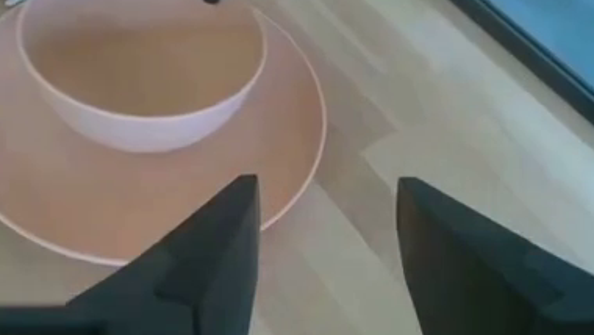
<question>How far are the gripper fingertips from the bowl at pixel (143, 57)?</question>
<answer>I'd put it at 34.5 cm.</answer>
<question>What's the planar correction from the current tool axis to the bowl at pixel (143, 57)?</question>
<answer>It's 13.3 cm to the left and 5.0 cm down.</answer>
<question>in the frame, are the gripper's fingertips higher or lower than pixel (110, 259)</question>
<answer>In the frame, the gripper's fingertips appear higher than pixel (110, 259).</answer>
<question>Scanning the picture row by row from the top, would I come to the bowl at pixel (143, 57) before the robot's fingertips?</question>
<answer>Yes.</answer>
